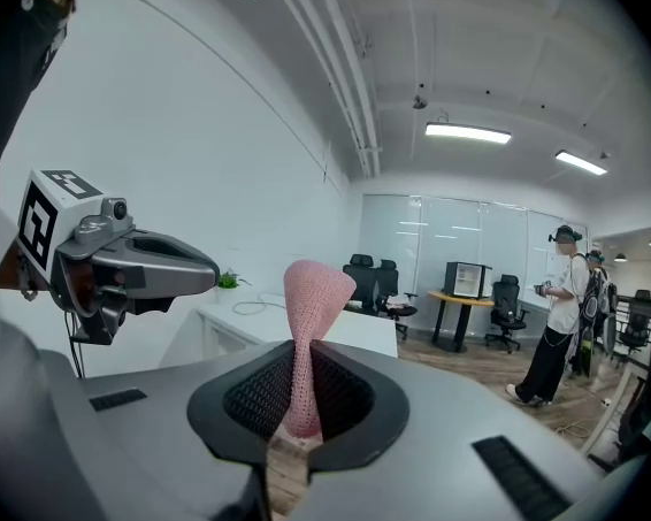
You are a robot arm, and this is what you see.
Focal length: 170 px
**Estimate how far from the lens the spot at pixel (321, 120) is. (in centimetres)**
189.0 centimetres.

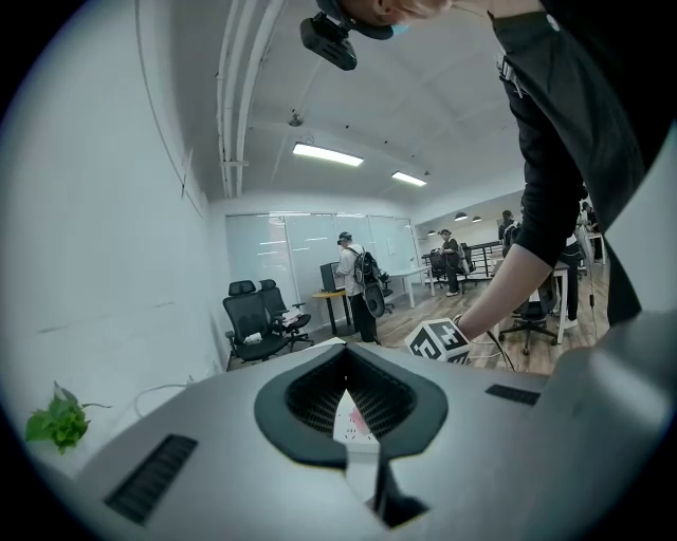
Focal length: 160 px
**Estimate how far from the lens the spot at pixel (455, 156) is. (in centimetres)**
349.9 centimetres.

